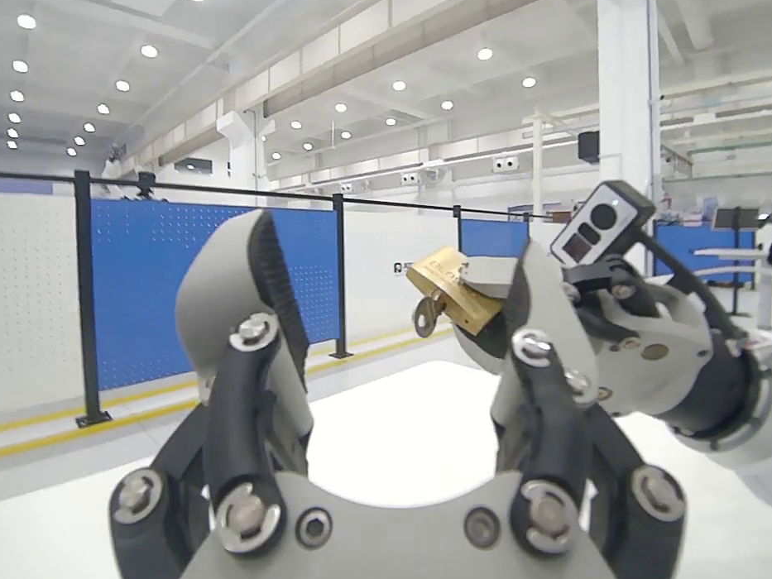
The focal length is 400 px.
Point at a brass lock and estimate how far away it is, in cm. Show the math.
Pixel: (438, 274)
Edge pixels: (416, 263), (473, 334)
Size in pixels = √((473 − 416)² + (334 − 263)²) = 91 px
Real size ≈ 4.3 cm
Depth = focal length × real size ÷ size in pixels = 400 × 4.3 ÷ 91 = 18.9 cm
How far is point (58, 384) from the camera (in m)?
1.676
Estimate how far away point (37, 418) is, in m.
1.620
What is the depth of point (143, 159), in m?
7.621
